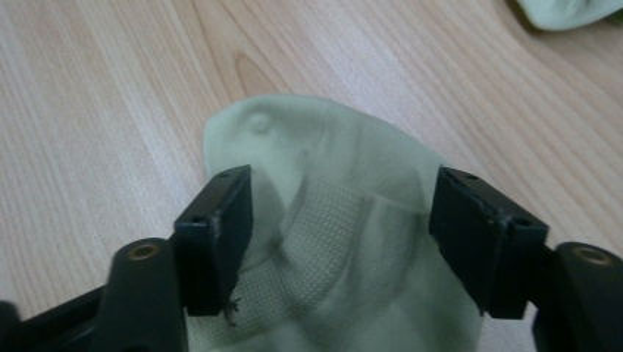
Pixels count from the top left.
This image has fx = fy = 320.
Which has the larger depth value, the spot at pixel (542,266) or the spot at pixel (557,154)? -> The spot at pixel (557,154)
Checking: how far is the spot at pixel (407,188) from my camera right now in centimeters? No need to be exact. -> 10 cm
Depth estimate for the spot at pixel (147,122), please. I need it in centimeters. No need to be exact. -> 12 cm
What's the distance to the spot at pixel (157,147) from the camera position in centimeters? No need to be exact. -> 12 cm
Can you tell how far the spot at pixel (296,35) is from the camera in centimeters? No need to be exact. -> 13 cm
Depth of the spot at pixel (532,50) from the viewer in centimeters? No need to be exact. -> 13 cm
